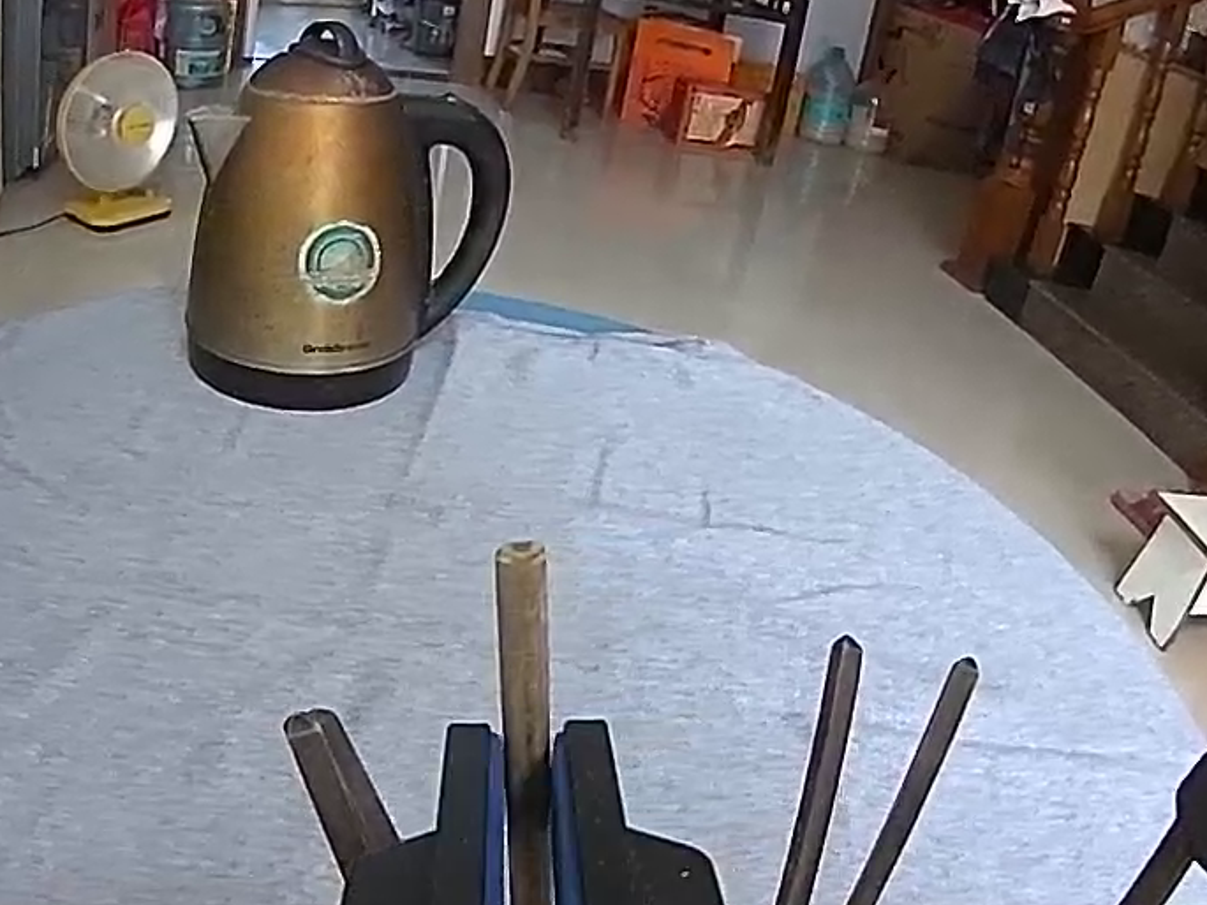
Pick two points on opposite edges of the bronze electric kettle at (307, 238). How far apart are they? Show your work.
Actual span ≈ 22.2 cm
Edges: (214, 386), (401, 92)
Span in pixels = √((401 - 214)² + (386 - 92)²) = 348 px
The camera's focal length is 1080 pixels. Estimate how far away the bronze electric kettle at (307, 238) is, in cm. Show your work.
Distance = focal length × actual span / span in pixels = 1080 × 22.2 / 348 = 68.9 cm
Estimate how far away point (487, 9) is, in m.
4.337
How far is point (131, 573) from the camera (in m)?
0.519
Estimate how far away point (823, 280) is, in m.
2.927
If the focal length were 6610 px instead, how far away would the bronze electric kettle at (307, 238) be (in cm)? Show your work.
Distance = focal length × actual span / span in pixels = 6610 × 22.2 / 348 = 421.7 cm
